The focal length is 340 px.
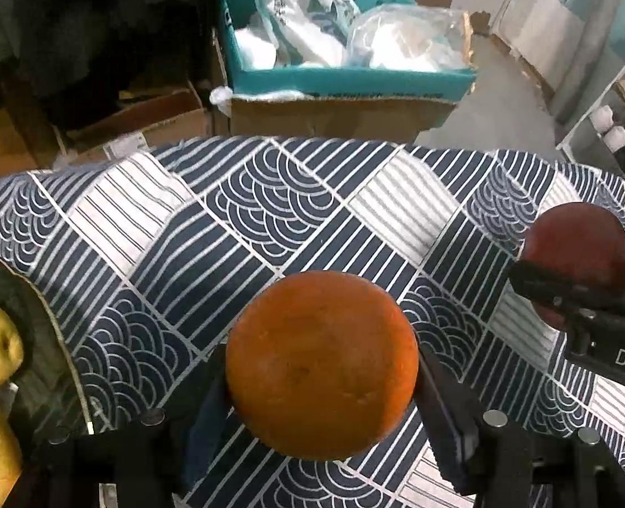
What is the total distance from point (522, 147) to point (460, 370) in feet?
3.518

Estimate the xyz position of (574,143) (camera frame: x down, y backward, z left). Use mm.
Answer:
(-420, -953, -974)

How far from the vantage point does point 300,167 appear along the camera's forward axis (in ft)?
0.804

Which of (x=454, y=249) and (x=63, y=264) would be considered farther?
(x=454, y=249)

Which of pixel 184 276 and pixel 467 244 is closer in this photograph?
pixel 184 276

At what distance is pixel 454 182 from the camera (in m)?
0.270

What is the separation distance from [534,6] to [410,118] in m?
1.488

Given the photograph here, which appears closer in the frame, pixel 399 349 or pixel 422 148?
pixel 399 349

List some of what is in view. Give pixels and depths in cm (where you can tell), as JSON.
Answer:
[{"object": "dark glass bowl", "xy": [45, 315]}, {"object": "dark red apple", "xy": [575, 248], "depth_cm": 13.0}, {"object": "patterned tablecloth", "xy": [268, 220], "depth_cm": 23.1}, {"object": "teal box", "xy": [346, 80], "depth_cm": 37.7}, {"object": "orange", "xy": [322, 365], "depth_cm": 8.4}]

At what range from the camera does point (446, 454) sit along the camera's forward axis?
0.222ft

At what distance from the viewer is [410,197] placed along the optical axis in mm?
260

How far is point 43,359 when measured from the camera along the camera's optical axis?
0.169m

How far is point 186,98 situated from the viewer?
0.571 metres

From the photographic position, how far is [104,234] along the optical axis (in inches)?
7.85

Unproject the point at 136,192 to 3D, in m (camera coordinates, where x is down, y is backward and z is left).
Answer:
(-0.042, -0.210, 0.120)

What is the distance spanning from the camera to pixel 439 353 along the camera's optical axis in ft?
0.733

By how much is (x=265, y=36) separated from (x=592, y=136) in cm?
114.4

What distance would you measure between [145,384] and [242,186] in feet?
0.473
